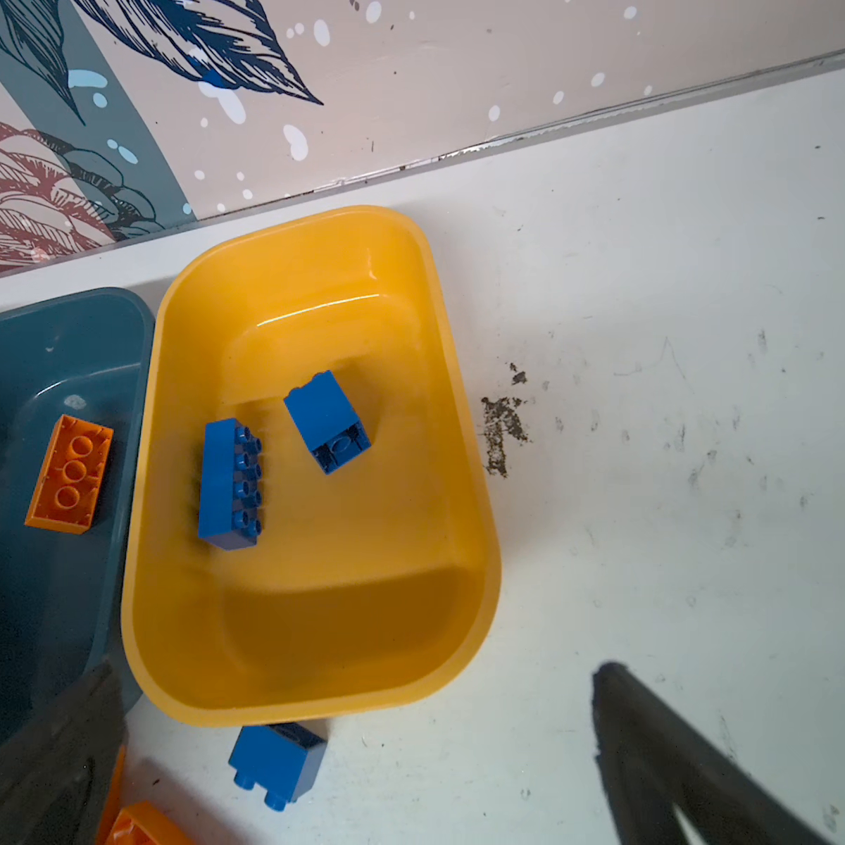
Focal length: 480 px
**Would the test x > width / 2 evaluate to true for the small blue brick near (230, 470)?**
no

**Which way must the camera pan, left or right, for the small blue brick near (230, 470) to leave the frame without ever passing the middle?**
right

